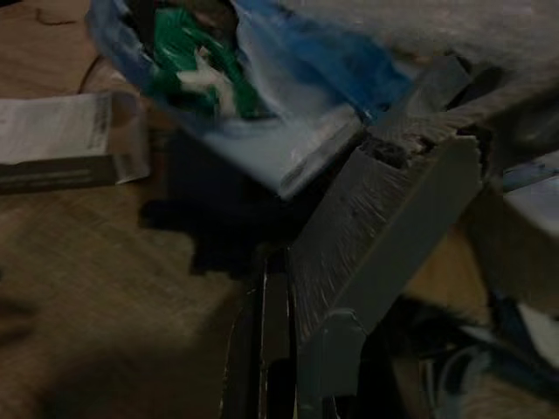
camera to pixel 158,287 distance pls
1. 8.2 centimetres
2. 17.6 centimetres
2.
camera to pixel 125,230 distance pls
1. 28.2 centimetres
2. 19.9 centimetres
2.
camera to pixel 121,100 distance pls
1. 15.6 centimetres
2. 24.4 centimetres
2.
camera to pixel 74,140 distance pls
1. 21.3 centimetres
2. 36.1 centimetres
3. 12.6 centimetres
1.
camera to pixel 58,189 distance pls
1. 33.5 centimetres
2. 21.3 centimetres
2.
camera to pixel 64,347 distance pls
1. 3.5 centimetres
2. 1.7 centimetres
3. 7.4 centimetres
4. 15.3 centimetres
4.
